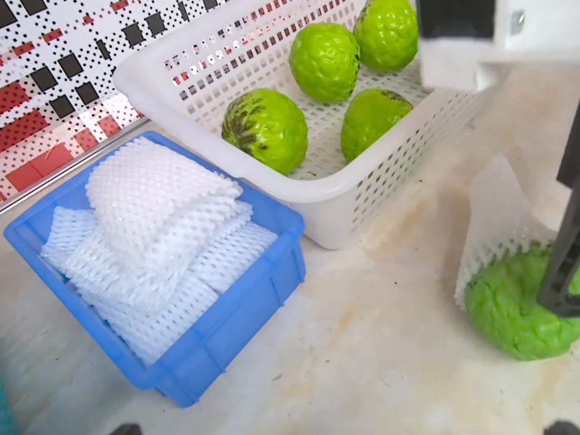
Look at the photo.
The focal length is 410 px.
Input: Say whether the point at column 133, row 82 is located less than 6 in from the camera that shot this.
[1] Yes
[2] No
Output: 2
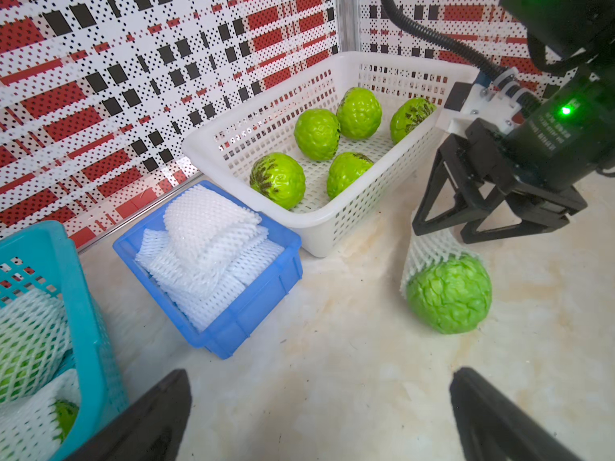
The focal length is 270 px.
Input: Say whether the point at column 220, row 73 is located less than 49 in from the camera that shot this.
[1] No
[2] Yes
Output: 2
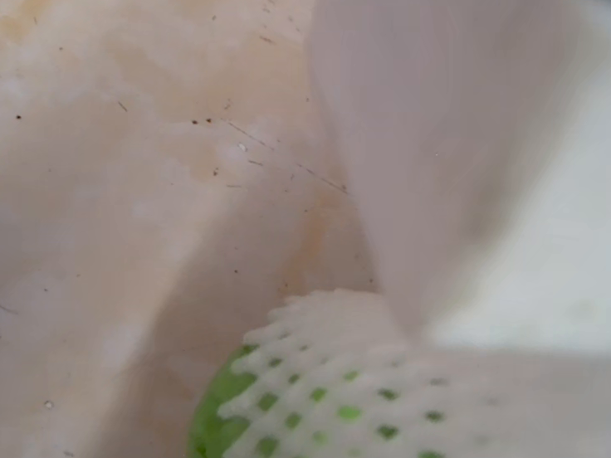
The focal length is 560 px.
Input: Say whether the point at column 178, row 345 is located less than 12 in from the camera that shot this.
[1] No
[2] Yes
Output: 2
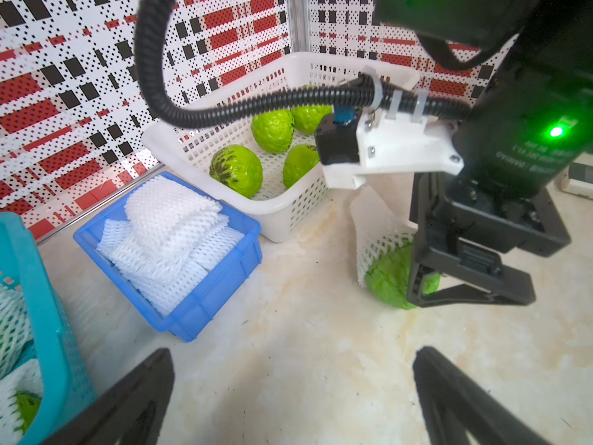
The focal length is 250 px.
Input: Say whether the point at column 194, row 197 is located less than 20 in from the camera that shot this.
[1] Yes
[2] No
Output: 1
